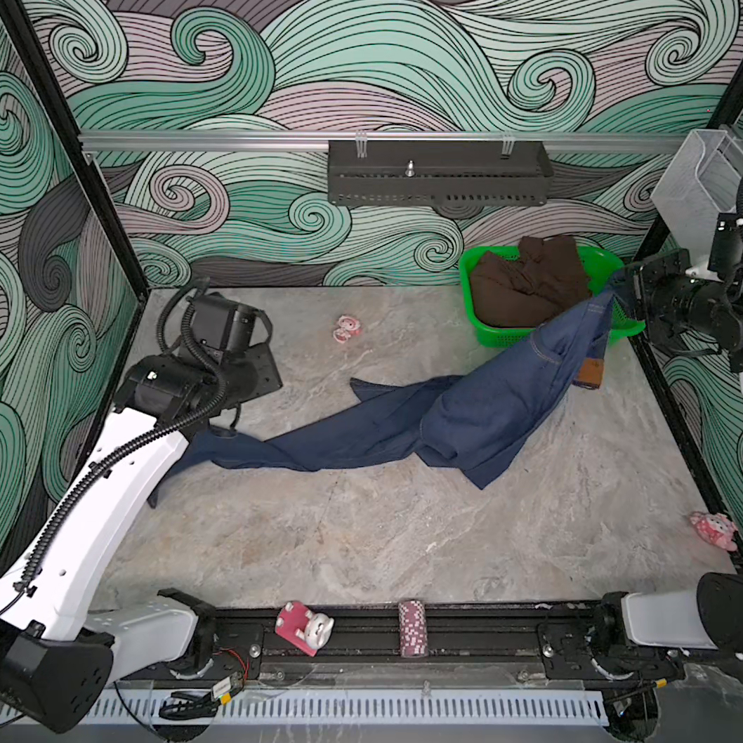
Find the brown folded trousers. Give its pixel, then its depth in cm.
(497, 274), 115.9 cm
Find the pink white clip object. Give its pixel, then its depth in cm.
(310, 630), 70.3 cm
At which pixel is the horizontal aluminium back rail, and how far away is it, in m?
(536, 139), 0.979 m
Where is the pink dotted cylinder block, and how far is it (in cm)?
(413, 623), 74.3 cm
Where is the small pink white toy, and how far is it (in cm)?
(346, 326), 113.3 cm
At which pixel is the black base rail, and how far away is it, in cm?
(551, 639), 74.2 cm
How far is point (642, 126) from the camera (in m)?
0.985
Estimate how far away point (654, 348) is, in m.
1.196
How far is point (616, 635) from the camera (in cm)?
66.3
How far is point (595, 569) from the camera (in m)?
0.830
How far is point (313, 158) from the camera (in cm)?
103.3
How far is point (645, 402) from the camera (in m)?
1.046
